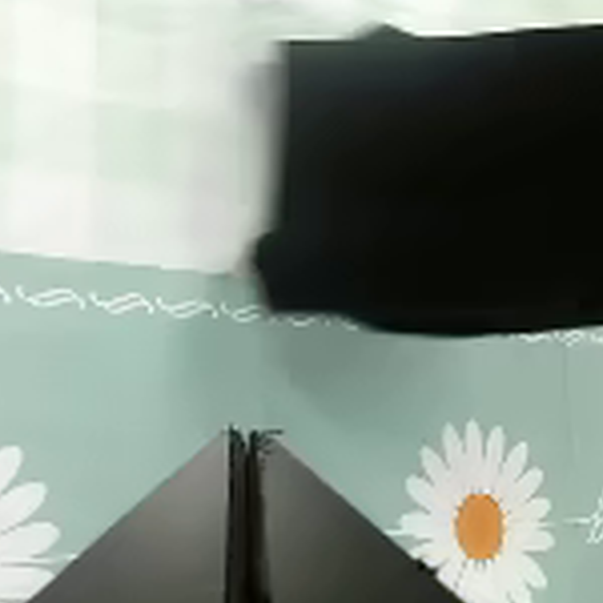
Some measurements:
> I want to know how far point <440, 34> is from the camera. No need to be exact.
The range from the camera to point <440, 34> is 24 in.
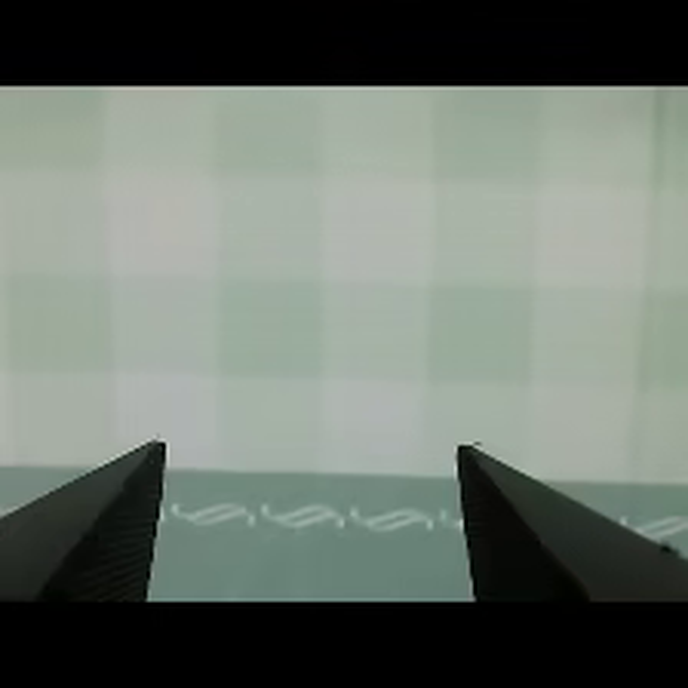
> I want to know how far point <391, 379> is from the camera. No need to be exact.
The range from the camera to point <391, 379> is 11 in.
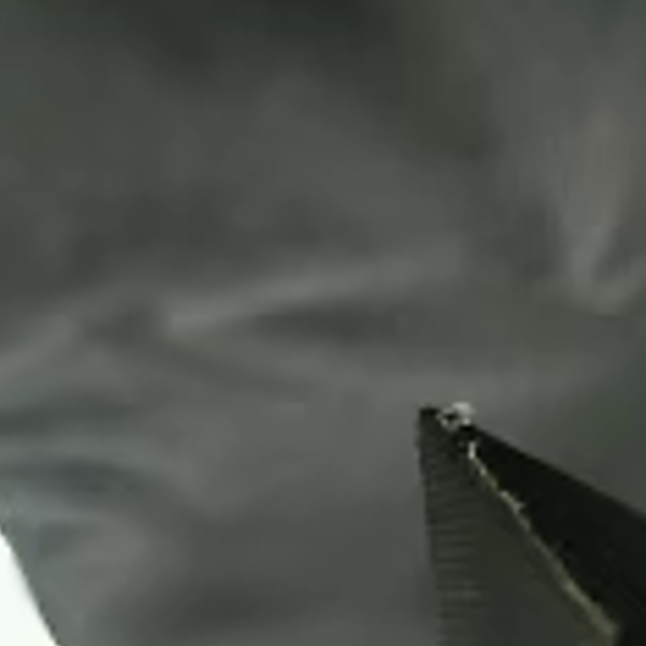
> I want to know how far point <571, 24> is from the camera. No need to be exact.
The range from the camera to point <571, 24> is 9 in.
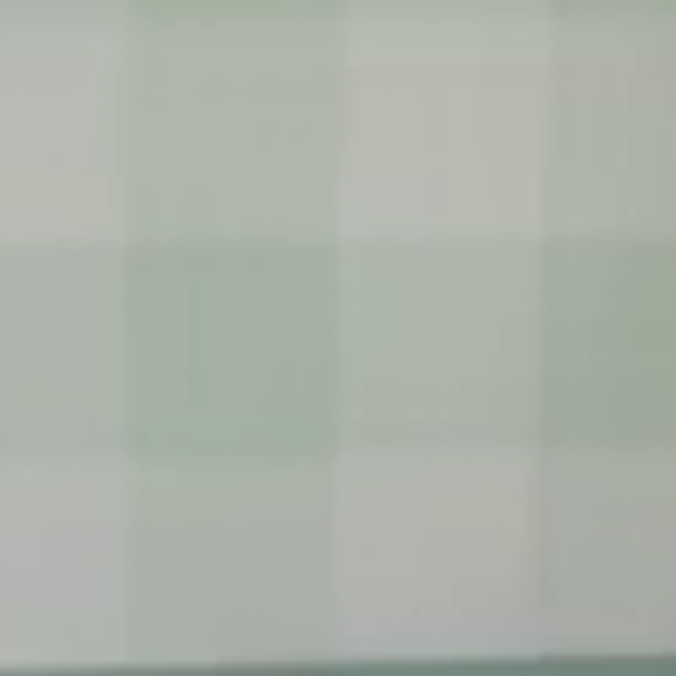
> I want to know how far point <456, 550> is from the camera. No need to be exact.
The range from the camera to point <456, 550> is 13 in.
